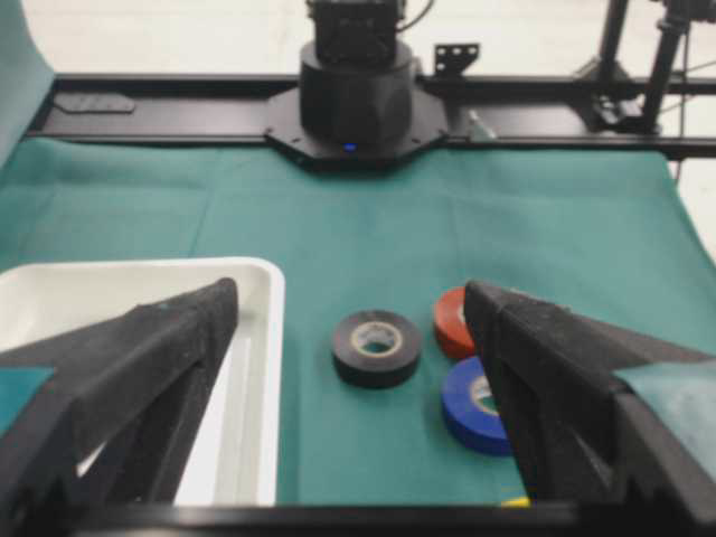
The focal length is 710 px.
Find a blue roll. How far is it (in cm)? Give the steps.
Pixel: (473, 422)
Opposite edges: (454, 367), (485, 453)
Apparent size = √((485 - 454)² + (453 - 367)²) = 91 px
Actual size ≈ 6.4 cm
Depth = focal length × actual size / apparent size = 710 × 6.4 / 91 = 49.9 cm
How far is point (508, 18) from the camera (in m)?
2.937
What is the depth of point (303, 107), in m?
0.765
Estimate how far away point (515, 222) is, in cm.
68.6
